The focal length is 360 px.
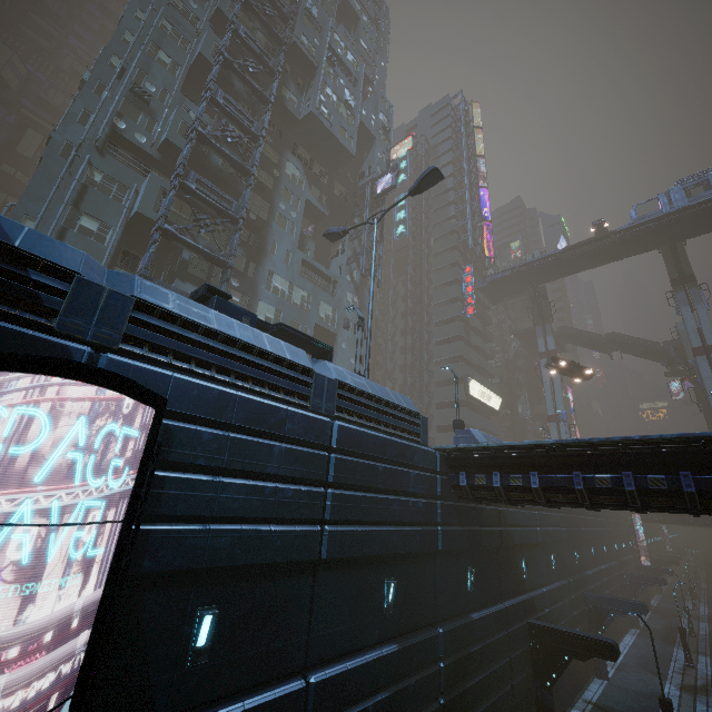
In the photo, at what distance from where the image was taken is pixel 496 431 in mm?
50500

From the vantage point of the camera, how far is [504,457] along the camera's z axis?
13.2 m

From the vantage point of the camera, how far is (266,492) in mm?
8281

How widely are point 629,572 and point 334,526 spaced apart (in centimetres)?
4963

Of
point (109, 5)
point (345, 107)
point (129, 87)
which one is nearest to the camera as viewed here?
point (129, 87)

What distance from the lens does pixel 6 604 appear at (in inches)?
200

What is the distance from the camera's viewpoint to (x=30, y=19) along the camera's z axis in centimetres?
5056

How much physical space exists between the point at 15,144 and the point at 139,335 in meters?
57.2

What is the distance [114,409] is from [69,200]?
19.1m

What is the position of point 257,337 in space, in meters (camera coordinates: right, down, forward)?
(-2.72, -0.51, 9.83)

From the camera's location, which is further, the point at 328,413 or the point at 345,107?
the point at 345,107

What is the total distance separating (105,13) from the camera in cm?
5928

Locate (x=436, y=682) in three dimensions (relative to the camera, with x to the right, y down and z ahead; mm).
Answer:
(2598, 10519, 11469)

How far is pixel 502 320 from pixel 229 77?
187 feet

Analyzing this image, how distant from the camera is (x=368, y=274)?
3762 cm

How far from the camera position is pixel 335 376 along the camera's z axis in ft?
37.9

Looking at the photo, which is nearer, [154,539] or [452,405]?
[154,539]

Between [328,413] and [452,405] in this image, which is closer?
[328,413]

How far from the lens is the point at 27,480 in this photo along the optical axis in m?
5.33

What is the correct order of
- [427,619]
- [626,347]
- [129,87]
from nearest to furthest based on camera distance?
[427,619]
[129,87]
[626,347]

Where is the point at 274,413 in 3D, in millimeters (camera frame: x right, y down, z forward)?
(-2042, 1431, 8891)

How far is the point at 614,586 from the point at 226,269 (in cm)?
4487

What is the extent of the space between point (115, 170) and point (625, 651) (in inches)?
2030
